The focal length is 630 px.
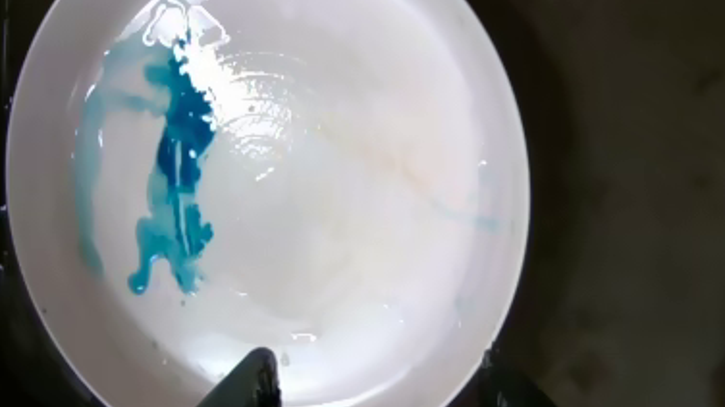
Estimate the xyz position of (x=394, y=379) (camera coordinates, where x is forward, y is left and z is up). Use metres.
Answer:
(0.207, -0.010, -0.056)

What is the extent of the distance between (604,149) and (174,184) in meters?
0.146

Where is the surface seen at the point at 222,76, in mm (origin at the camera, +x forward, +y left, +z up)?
(215, 48, 44)

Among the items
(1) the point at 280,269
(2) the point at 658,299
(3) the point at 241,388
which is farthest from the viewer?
(1) the point at 280,269

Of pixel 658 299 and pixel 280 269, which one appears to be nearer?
pixel 658 299

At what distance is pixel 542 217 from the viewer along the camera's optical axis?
19.0 cm

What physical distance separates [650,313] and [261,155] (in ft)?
0.433

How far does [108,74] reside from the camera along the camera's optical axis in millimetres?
233

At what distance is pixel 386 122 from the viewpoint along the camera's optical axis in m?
0.199

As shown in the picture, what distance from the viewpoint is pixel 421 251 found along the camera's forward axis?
201 mm

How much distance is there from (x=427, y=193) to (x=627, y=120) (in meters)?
0.063

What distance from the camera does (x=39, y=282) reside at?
23.7cm

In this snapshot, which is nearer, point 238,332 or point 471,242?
point 471,242

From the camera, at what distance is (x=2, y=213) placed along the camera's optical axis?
260 mm

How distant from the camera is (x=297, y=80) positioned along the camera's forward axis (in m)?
0.207

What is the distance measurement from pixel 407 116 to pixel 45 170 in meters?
0.143

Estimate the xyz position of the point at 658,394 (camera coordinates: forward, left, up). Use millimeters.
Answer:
(185, -87, -56)

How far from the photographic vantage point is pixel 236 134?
0.711 feet

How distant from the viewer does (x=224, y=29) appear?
21.2 cm

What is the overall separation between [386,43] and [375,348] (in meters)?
0.099

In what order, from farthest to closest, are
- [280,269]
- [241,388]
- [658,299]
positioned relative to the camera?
[280,269] > [658,299] > [241,388]

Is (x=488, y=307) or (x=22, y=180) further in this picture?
(x=22, y=180)

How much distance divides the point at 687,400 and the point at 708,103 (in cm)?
8.6
